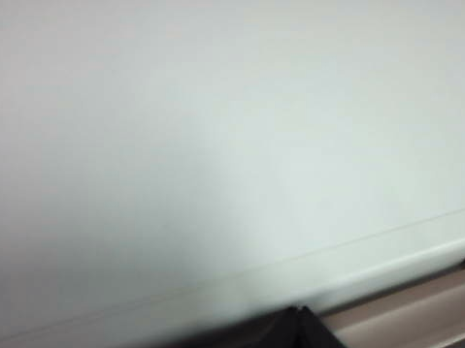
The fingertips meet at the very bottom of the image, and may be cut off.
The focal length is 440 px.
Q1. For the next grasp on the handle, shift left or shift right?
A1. Right

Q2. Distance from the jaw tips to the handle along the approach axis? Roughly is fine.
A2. 1 in

